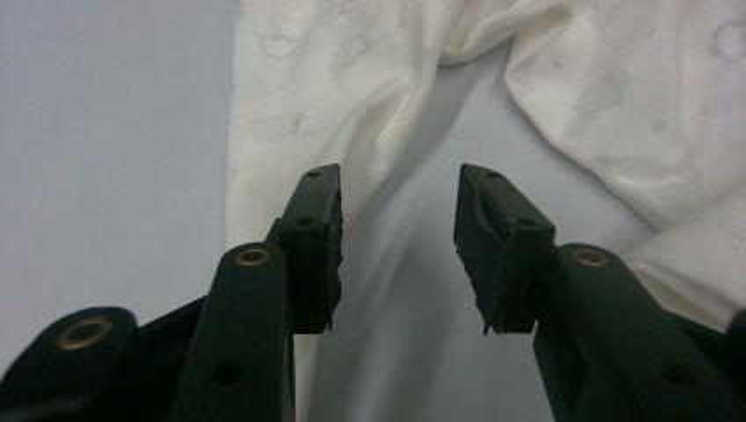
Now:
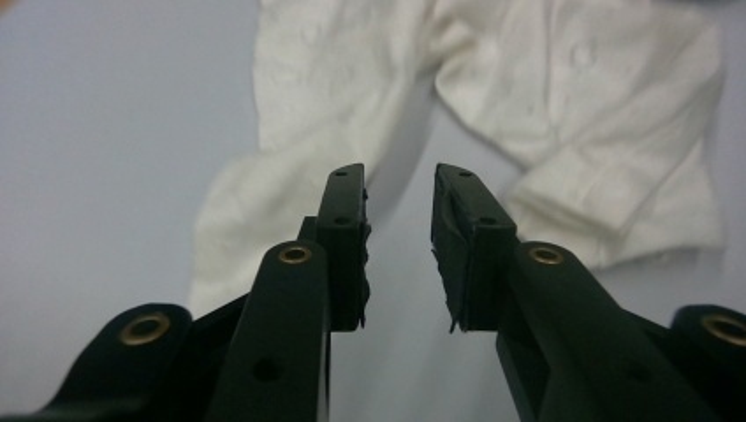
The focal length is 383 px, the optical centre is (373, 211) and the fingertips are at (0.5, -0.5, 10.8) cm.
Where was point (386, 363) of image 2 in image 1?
out of view
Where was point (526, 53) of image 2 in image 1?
[650, 34]
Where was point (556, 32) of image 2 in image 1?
[691, 2]
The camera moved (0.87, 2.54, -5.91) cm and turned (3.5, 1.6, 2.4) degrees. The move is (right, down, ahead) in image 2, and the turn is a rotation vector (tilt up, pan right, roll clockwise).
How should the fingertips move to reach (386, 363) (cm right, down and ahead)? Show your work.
Same point in image 1: out of view, so can't triangulate
Depth ≈ 14.9 cm
Right of the camera = (x - centre x) × depth / focal length = (386 - 373) × 14.9 / 383 = 0.5 cm
Down from the camera = (y - centre y) × depth / focal length = (363 - 211) × 14.9 / 383 = 5.9 cm
Offset = (right, down, depth) - fingertips = (0.5, 5.9, 14.9) - (0.5, -0.5, 10.8) = (0.0, 6.4, 4.1) cm
Between the fingers? no
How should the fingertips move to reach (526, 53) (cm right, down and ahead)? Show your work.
Same point in image 1: (650, 34)
Lens distortion: small
Corrected for the turn = (650, 34) rotated by (-3.5, -1.6, -2.4) degrees = (620, 54)
Disparity in x = 620 - 526 = 94 px
Pixels from centre = 620 - 373 = 247 px
Depth = (focal length × move right - pixels from centre × move ahead) / disparity = (383 × 0.87 - 247 × (-5.91)) / 94 = (333.21 - (-1459.77)) / 94 = 1792.98 / 94 = 19.1 cm
Right of the camera = (x - centre x) × depth / focal length = (526 - 373) × 19.1 / 383 = 7.6 cm
Down from the camera = (y - centre y) × depth / focal length = (53 - 211) × 19.1 / 383 = -7.9 cm
Offset = (right, down, depth) - fingertips = (7.6, -7.9, 19.1) - (0.5, -0.5, 10.8) = (7.1, -7.4, 8.3) cm
Between the fingers? no
